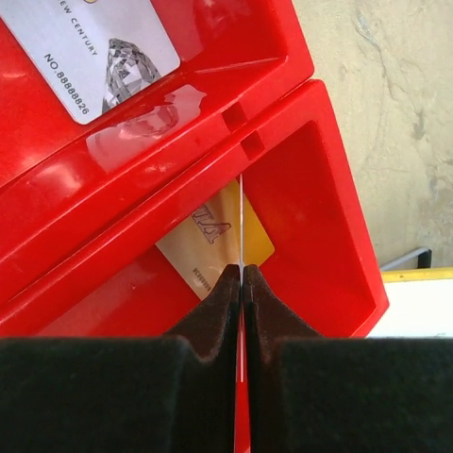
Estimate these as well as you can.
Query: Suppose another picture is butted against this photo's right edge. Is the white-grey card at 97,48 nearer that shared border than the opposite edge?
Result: No
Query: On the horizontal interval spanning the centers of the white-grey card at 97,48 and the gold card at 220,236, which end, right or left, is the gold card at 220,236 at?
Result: Right
